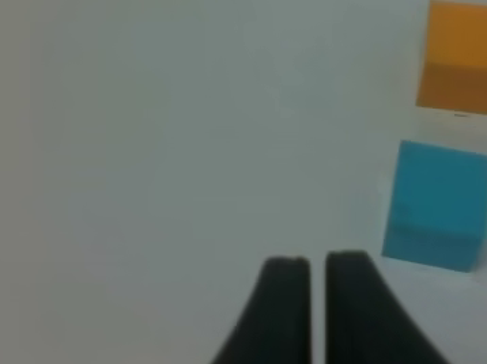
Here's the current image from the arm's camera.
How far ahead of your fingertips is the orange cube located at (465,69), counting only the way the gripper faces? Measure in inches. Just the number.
10.6
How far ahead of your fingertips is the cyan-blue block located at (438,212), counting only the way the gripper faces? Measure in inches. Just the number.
8.0
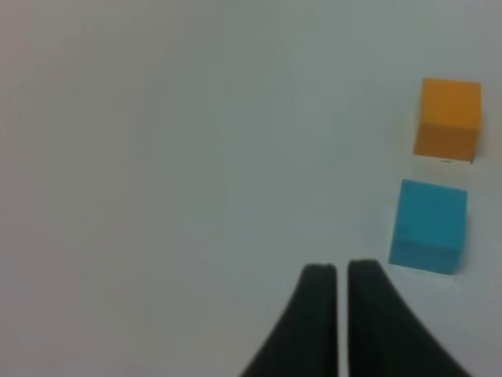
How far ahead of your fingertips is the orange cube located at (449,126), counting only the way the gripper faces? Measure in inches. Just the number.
10.6
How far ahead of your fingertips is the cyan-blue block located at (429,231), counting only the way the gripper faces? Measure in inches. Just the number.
8.0
